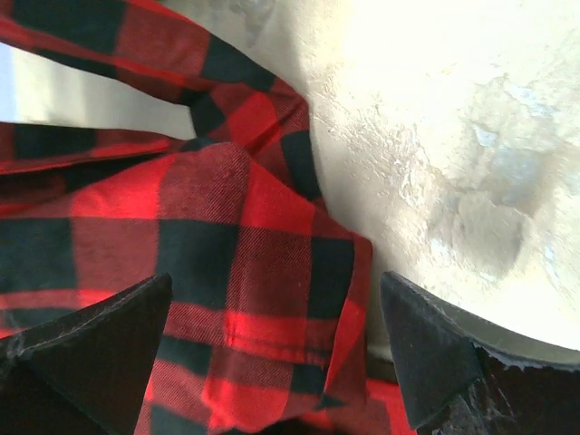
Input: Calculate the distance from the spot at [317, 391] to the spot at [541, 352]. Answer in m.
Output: Approximately 0.124 metres.
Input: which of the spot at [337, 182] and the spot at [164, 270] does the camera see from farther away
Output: The spot at [337, 182].
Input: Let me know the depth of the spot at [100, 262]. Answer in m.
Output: Approximately 0.176 metres.
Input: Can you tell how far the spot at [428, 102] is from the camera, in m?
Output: Approximately 0.158 metres.
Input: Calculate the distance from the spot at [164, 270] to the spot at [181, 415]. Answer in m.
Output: Approximately 0.075 metres.
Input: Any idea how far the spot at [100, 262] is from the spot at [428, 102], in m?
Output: Approximately 0.175 metres.
